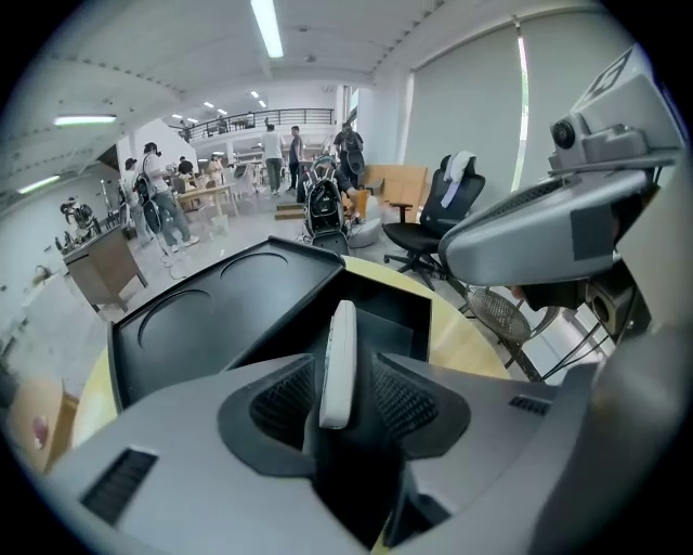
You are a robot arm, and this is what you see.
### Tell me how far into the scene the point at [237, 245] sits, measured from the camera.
2.04 meters.

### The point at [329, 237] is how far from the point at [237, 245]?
Close to 1.47 meters.

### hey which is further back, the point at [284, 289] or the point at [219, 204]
The point at [219, 204] is further.

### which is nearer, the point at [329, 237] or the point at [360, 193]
The point at [329, 237] is nearer the lens.

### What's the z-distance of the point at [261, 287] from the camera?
I'd estimate 0.17 meters.

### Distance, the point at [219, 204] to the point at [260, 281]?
Around 3.08 meters.

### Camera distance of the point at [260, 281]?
Roughly 0.18 meters.

